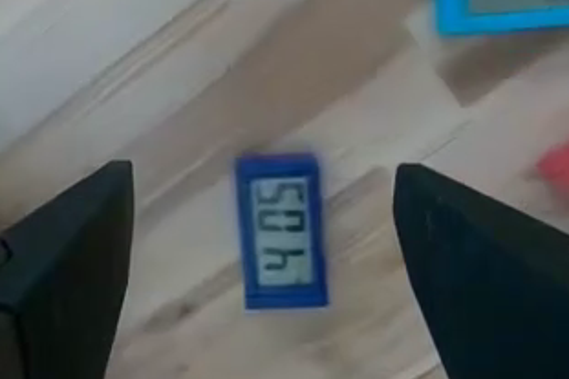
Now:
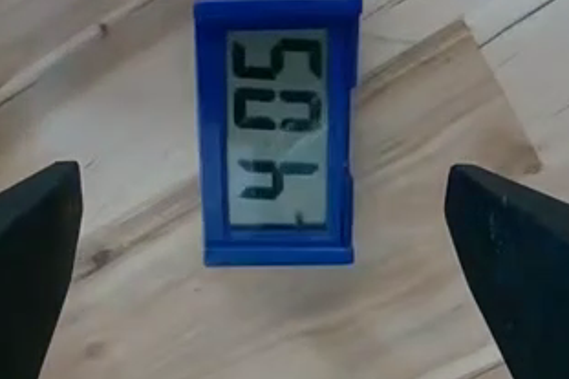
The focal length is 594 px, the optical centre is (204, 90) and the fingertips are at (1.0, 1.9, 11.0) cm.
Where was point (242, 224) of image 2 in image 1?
[266, 284]
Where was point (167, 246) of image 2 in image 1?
[223, 300]
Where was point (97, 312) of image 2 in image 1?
[183, 343]
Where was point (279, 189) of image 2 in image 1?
[285, 264]
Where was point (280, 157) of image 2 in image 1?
[285, 246]
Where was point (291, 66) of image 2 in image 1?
[288, 197]
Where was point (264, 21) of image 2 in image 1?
[272, 172]
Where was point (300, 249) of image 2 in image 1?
[299, 298]
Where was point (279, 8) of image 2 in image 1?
[280, 164]
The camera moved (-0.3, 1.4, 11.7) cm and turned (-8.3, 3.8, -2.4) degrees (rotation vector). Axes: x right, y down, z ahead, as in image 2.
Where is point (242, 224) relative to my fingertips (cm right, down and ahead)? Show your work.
In image 1: (266, 284)
Lens distortion: small, but the shift is too small to rely on once the turn is undone
Depth ≈ 13.4 cm
Right of the camera = (x − centre x) × depth / focal length = (242 − 204) × 13.4 / 594 = 0.9 cm
Down from the camera = (y − centre y) × depth / focal length = (224 − 90) × 13.4 / 594 = 3.0 cm
Offset = (right, down, depth) − fingertips = (0.9, 3.0, 13.4) − (1.0, 1.9, 11.0) = (-0.1, 1.1, 2.4) cm
Between the fingers? no
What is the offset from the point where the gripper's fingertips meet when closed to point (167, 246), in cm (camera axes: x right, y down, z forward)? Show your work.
In image 1: (223, 300)
Lens distortion: small, but the shift is too small to rely on once the turn is undone
Depth ≈ 15.2 cm
Right of the camera = (x − centre x) × depth / focal length = (167 − 204) × 15.2 / 594 = -0.9 cm
Down from the camera = (y − centre y) × depth / focal length = (246 − 90) × 15.2 / 594 = 4.0 cm
Offset = (right, down, depth) − fingertips = (-0.9, 4.0, 15.2) − (1.0, 1.9, 11.0) = (-1.9, 2.1, 4.2) cm
Between the fingers? no
